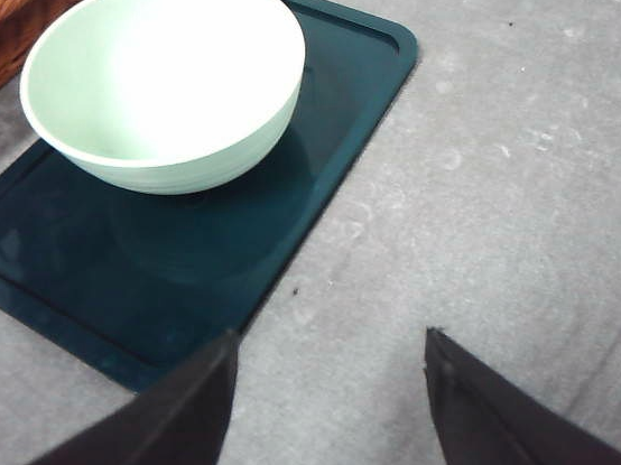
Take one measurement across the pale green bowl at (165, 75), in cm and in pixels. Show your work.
True span ≈ 12.6 cm
Edge pixels: (19, 83), (300, 83)
Span in the image = 300 - 19 = 281 px
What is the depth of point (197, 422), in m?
0.095
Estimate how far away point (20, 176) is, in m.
0.277
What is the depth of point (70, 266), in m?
0.250
